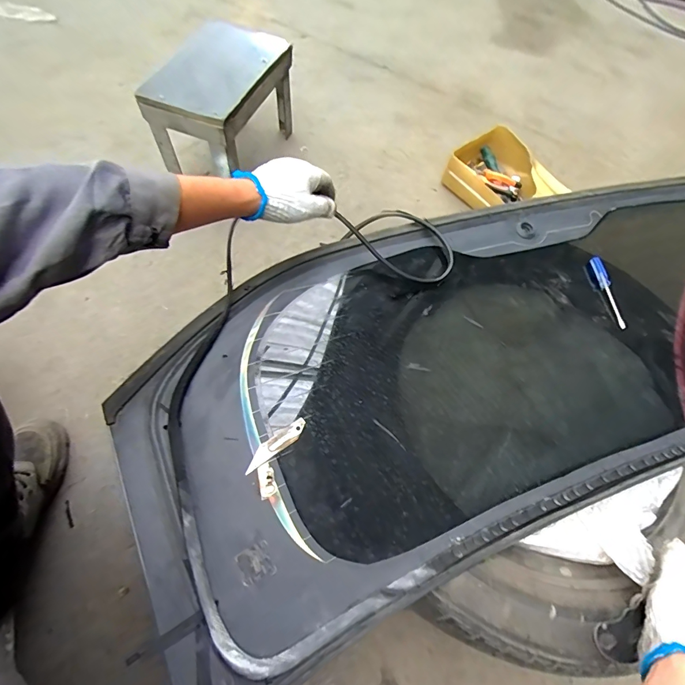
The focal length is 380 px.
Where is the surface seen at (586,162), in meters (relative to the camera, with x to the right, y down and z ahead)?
(0.737, -0.545, 1.147)

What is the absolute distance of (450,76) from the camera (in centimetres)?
127.4

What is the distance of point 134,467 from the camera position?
36.1 cm

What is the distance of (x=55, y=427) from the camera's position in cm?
60.1

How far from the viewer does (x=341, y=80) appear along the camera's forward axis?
1.36 meters

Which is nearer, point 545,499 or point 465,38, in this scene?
point 545,499

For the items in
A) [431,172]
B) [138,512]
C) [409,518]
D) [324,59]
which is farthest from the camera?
[324,59]

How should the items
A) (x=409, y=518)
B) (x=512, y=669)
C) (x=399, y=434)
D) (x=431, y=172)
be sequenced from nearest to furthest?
(x=409, y=518) → (x=399, y=434) → (x=512, y=669) → (x=431, y=172)

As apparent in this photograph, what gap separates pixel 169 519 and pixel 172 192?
1.016 feet

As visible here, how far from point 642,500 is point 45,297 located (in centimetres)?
101.7

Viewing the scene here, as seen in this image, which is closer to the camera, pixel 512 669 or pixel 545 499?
pixel 545 499

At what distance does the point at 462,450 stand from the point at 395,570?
0.526 feet

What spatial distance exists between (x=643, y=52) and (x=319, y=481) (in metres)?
1.99

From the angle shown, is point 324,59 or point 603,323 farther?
point 324,59

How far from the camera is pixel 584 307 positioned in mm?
589

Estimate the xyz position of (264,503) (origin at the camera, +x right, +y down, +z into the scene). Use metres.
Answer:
(-0.079, 0.164, 0.387)

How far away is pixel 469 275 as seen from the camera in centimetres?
58.7

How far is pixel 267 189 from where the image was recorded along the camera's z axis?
0.43 metres

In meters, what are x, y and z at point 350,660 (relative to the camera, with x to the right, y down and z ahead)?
(0.012, 0.442, 0.527)

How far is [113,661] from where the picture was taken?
0.50 m

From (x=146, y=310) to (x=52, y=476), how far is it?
32.8 cm

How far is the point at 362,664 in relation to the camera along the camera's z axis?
527mm

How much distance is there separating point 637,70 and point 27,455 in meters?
2.10
